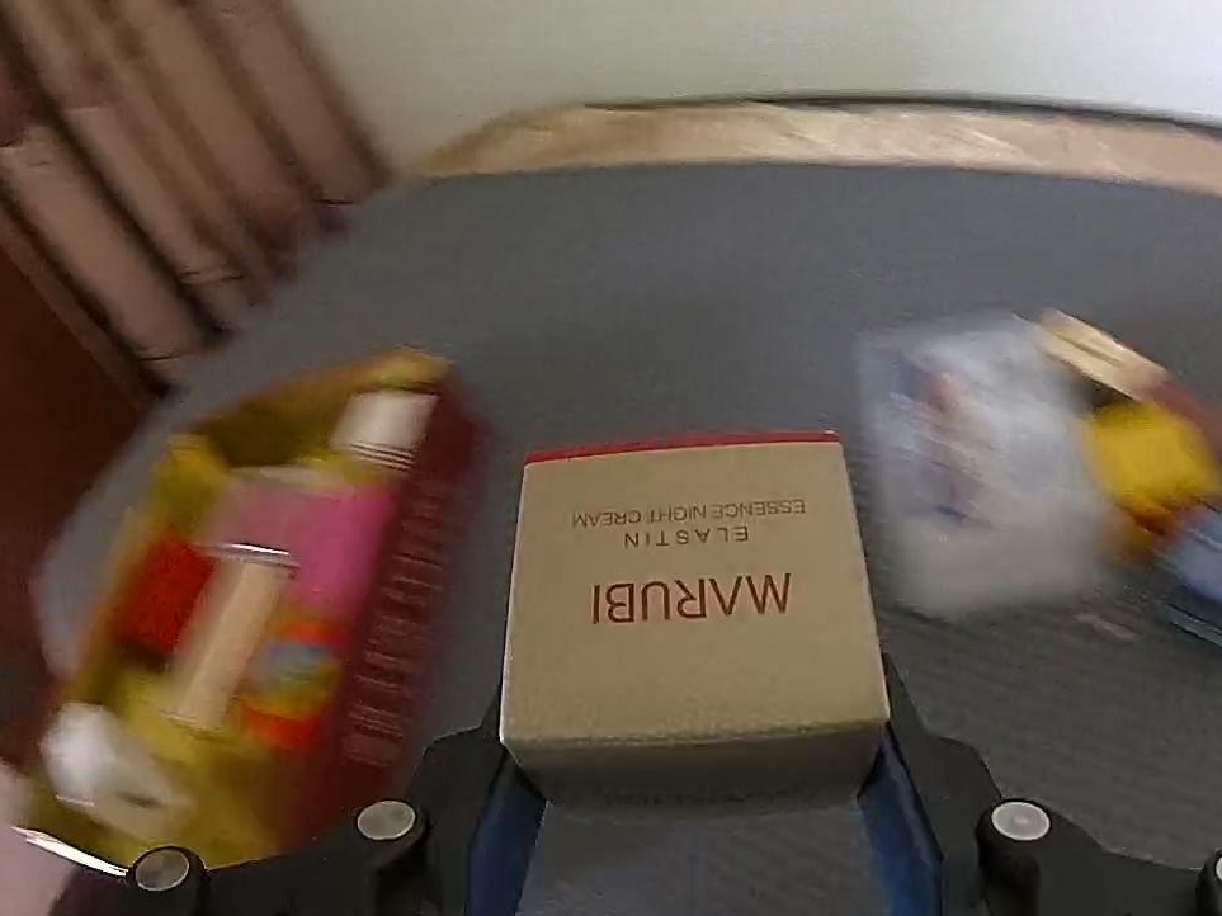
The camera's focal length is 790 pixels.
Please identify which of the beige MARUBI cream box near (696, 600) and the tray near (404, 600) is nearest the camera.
The beige MARUBI cream box.
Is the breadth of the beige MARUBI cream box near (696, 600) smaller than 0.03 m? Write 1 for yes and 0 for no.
0
